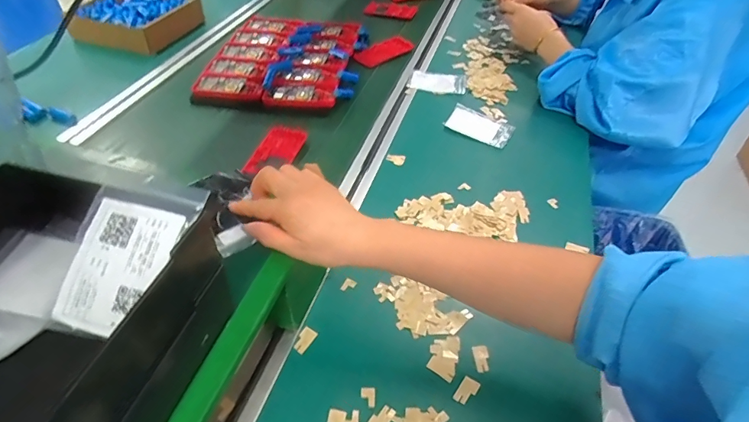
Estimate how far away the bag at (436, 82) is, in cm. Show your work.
Opposite edges: (408, 80), (465, 86)
Actual size ≈ 10.9 cm
Size in pixels = √((465 − 408)² + (86 − 80)²) = 57 px
Focal length ≈ 450 px
Depth = focal length × actual size ÷ size in pixels = 450 × 10.9 ÷ 57 = 86.1 cm
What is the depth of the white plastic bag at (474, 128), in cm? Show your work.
Opposite edges: (450, 114), (509, 139)
Actual size ≈ 10.6 cm
Size in pixels = √((509 − 450)² + (139 − 114)²) = 64 px
Depth = focal length × actual size ÷ size in pixels = 450 × 10.6 ÷ 64 = 74.5 cm
